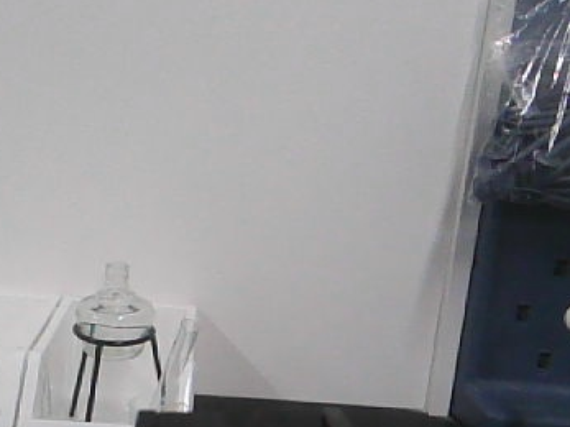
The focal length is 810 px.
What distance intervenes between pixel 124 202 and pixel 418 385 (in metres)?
0.412

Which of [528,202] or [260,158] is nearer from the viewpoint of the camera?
[528,202]

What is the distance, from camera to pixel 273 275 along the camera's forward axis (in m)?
0.939

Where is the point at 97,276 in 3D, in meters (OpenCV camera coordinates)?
(-0.215, 0.073, 0.921)

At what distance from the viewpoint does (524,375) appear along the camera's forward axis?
0.958m

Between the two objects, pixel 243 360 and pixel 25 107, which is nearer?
pixel 25 107

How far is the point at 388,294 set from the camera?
95.7 centimetres

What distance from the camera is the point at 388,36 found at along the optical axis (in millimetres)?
901

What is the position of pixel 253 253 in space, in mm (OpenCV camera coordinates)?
(-36, 47, 932)

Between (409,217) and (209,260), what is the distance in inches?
9.22

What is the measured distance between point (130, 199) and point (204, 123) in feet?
0.389

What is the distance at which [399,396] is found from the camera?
98.2 centimetres

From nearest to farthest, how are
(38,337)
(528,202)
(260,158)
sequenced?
(38,337) < (528,202) < (260,158)

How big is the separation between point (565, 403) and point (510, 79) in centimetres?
36.5

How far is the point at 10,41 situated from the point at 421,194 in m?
0.479

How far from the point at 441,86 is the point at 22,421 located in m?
0.559

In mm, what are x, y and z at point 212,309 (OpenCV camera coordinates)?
(-85, 113, 941)

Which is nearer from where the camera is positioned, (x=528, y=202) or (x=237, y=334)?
(x=528, y=202)

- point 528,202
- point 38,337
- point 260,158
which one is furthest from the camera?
point 260,158

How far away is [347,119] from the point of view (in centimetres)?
91.3

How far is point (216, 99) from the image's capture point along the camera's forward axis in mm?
895

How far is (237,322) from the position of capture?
94.7cm

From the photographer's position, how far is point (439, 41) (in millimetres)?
907
